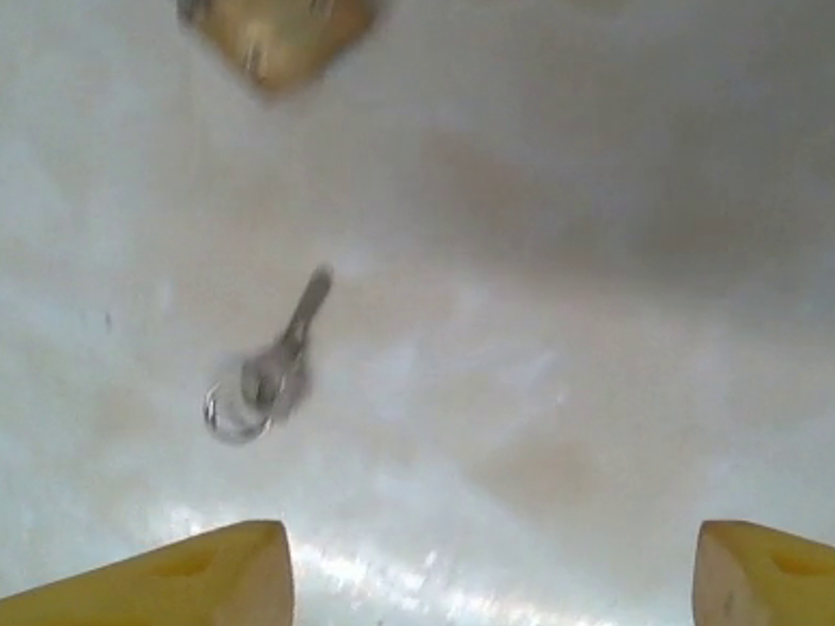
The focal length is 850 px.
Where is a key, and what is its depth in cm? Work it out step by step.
Position in the image: (278, 364)
Edge pixels: (264, 346), (309, 389)
Size in the image = √((309 − 264)² + (389 − 346)²) = 62 px
Actual size ≈ 1.4 cm
Distance from the camera = focal length × actual size / size in the image = 850 × 1.4 / 62 = 19.2 cm
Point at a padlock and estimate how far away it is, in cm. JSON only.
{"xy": [278, 9], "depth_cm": 16.5}
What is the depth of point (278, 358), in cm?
18.8
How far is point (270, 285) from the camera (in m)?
0.188
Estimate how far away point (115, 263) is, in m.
0.191
